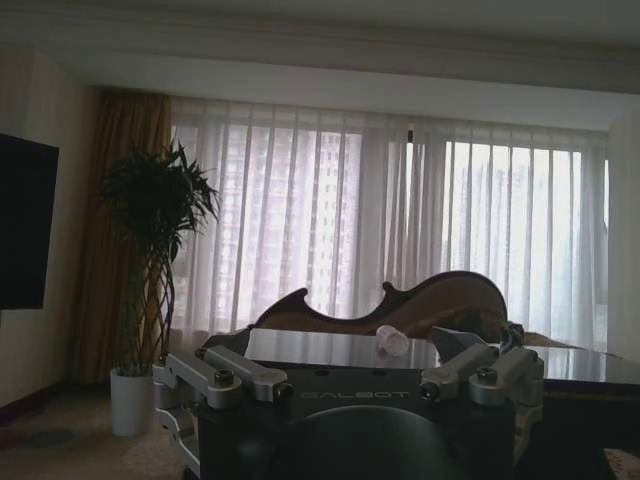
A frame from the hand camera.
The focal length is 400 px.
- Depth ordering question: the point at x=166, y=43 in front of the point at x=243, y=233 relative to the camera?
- Yes
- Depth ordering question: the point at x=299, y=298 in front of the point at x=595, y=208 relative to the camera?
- Yes
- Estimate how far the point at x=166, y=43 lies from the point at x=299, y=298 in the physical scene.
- About 1.75 m
